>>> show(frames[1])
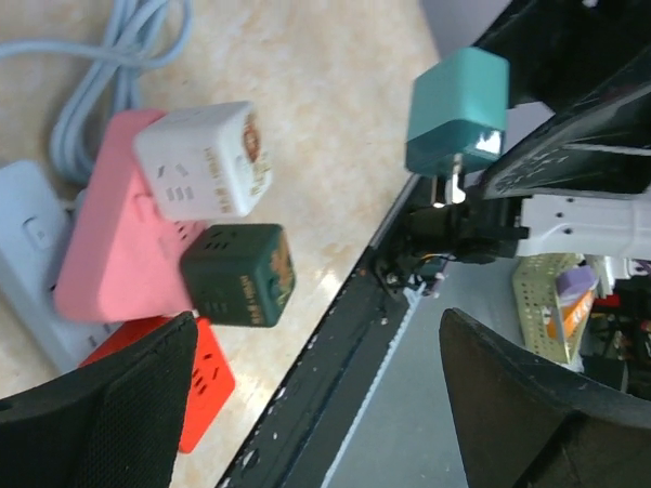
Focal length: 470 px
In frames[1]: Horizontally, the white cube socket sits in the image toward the left.
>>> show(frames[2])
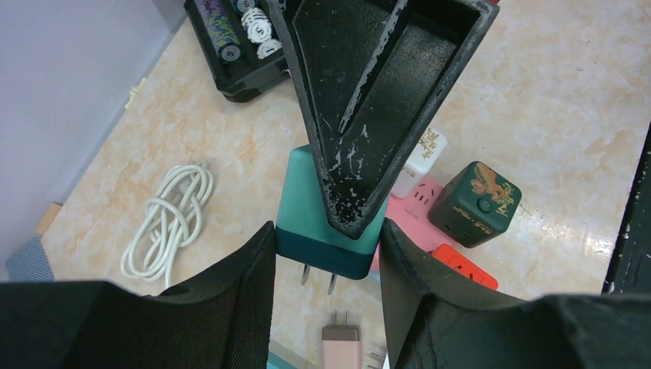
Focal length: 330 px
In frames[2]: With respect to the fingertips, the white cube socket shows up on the right side of the frame.
